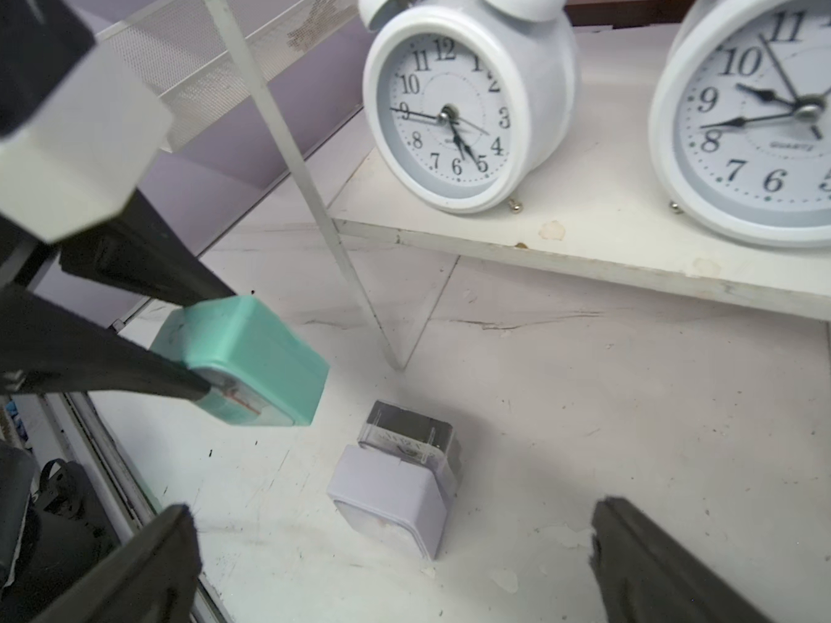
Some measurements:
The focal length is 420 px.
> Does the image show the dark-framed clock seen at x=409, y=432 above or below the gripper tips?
Above.
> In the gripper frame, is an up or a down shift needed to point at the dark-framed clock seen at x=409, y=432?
down
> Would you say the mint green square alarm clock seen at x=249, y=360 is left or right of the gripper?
left
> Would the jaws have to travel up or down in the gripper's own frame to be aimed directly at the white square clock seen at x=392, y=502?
down
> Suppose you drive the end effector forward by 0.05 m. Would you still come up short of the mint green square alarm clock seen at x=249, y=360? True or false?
True.
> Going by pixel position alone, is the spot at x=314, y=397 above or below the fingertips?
Above.
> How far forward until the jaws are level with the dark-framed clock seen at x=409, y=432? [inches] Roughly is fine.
5
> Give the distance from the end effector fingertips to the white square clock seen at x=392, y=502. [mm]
154
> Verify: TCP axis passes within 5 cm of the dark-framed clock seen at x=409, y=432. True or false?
False.
